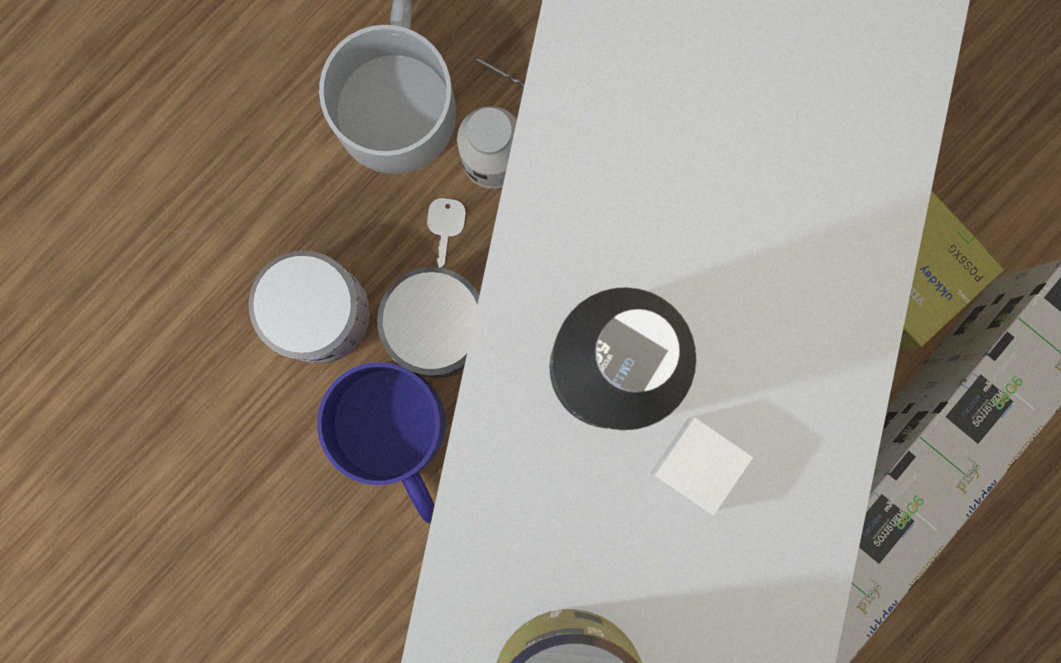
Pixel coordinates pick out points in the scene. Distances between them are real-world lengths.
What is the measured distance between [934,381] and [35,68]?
694 mm

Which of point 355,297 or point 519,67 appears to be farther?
point 519,67

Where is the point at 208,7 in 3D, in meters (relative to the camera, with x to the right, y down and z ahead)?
(-0.240, -0.241, 1.380)

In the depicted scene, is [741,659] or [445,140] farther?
[445,140]

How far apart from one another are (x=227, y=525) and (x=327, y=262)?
23.1 cm

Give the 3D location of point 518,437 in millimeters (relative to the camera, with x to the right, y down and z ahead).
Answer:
(-6, 52, 910)

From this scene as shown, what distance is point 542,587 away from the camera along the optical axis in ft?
2.975

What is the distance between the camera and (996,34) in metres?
1.380

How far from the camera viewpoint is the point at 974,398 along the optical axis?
117.9 centimetres

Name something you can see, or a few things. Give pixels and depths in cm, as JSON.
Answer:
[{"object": "mug", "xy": [389, 95], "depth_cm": 137.3}]

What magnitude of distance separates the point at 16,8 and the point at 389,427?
0.418 metres

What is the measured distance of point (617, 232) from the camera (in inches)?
36.02

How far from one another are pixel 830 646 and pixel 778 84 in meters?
0.278

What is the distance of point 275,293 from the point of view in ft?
4.133

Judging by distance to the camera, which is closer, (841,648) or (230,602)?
(841,648)

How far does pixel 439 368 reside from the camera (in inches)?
49.52

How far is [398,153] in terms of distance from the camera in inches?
50.32

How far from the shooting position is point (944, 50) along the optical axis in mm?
919
